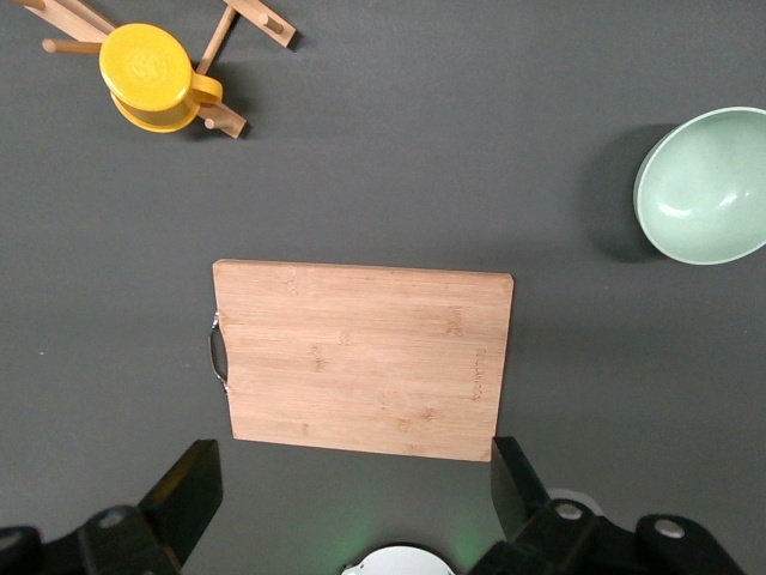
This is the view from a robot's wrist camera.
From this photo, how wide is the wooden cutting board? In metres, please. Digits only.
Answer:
0.32
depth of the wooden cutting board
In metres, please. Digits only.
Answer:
0.54
